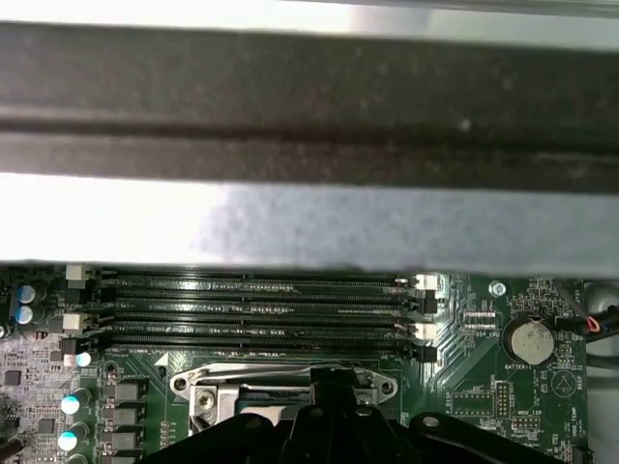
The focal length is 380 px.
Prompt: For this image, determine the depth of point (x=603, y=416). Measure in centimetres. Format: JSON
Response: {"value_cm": 19.3}

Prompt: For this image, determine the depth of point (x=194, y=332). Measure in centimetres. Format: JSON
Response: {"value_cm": 17.3}

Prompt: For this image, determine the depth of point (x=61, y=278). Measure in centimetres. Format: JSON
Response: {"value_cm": 17.4}

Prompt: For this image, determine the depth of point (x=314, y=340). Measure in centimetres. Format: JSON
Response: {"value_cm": 17.4}

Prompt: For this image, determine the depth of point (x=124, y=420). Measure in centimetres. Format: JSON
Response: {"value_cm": 16.3}

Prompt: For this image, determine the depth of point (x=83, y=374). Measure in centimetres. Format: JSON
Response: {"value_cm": 17.1}

